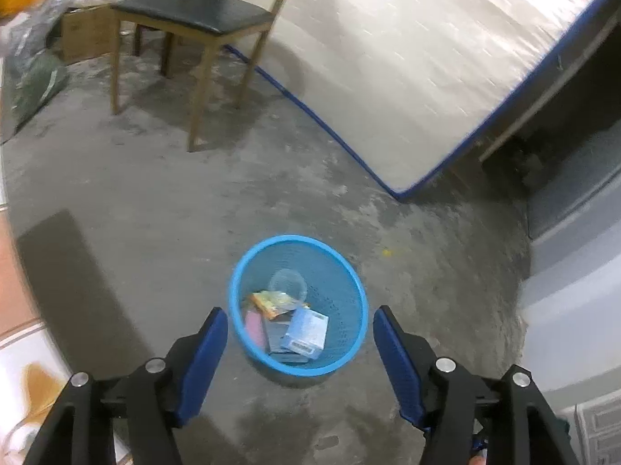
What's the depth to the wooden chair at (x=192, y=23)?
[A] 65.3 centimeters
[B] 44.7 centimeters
[B] 44.7 centimeters
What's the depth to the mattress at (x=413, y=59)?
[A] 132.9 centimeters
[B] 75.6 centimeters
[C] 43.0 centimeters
[B] 75.6 centimeters
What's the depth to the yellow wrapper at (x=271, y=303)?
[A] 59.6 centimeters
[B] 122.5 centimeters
[A] 59.6 centimeters
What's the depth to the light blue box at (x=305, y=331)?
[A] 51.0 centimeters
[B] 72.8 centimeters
[A] 51.0 centimeters
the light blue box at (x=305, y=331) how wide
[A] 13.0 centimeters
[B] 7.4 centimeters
[B] 7.4 centimeters
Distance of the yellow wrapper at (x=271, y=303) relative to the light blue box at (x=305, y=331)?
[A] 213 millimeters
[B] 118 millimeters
[B] 118 millimeters
